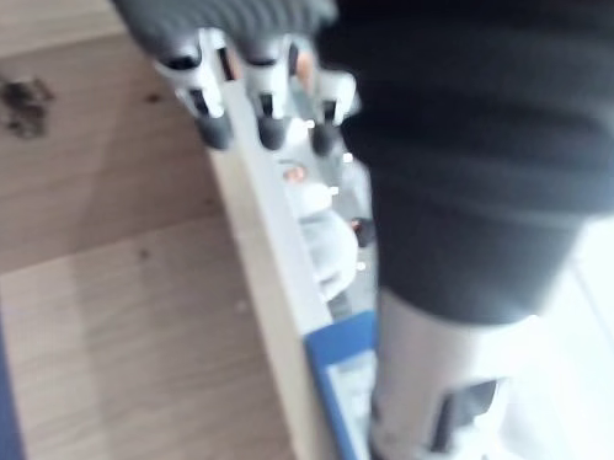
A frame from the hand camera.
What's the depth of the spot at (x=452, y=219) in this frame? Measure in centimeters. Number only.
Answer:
6.4
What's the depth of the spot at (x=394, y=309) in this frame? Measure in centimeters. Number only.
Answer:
8.8
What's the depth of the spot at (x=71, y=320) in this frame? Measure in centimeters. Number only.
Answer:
41.0
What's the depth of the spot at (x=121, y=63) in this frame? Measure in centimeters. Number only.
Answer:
20.0
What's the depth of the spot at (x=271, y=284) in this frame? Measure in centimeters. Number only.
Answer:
17.8
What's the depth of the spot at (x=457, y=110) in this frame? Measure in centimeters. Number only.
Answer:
5.2
